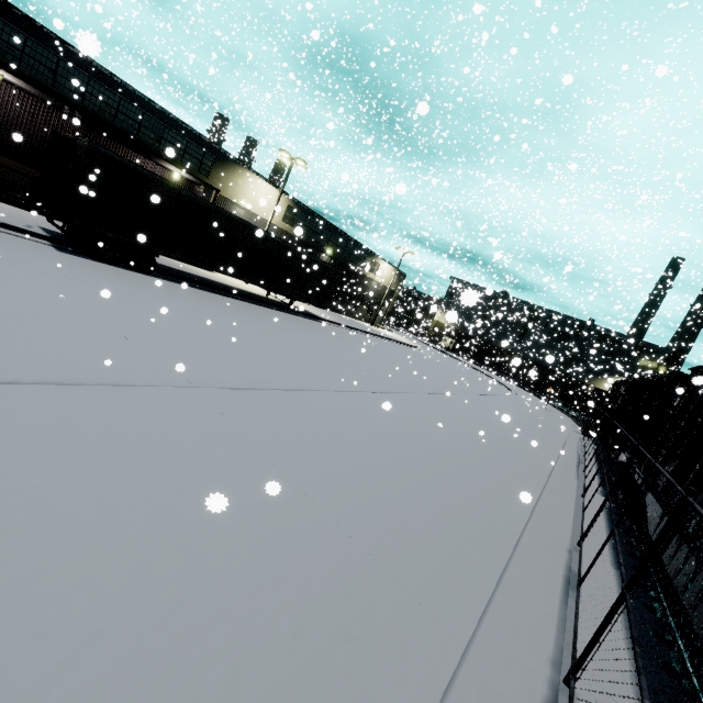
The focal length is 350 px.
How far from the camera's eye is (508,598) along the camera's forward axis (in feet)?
15.5

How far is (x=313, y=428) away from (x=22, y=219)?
610 inches

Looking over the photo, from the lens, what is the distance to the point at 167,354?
753cm

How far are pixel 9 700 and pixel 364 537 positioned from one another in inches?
117

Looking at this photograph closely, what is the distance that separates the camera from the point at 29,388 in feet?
13.3

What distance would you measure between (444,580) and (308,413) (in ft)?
12.5

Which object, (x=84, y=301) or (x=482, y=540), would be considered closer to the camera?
(x=482, y=540)

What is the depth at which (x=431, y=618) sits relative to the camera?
3.33 meters

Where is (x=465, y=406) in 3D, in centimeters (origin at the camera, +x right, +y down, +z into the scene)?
(495, 241, 1530)

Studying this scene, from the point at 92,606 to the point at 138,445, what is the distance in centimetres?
191

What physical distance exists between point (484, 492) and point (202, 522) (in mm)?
5531

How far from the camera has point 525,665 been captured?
3.71 meters

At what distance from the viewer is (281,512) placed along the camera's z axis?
3.85 metres

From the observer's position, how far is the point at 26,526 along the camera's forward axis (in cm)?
256

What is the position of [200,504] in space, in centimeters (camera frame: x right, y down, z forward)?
(-148, 151, 345)

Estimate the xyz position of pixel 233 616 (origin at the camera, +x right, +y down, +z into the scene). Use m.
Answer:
(-0.86, 1.94, 2.57)

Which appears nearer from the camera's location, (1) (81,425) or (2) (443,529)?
(1) (81,425)

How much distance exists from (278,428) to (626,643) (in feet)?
17.6

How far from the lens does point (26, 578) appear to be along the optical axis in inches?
88.7

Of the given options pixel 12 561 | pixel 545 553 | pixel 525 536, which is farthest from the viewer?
pixel 525 536

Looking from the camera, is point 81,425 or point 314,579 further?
point 81,425

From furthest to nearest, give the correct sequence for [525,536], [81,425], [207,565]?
[525,536] > [81,425] > [207,565]

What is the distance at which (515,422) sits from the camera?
56.3 feet
